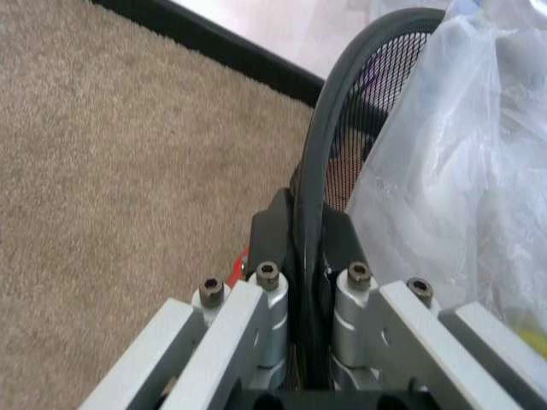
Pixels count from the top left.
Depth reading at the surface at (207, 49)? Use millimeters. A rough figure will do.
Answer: 432 mm
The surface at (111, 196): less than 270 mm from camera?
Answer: no
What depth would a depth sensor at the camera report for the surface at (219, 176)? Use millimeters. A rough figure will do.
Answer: 403 mm
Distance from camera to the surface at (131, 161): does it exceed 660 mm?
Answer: no
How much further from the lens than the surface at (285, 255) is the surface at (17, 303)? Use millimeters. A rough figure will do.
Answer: 188 mm
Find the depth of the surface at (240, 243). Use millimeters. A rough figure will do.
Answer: 392 mm
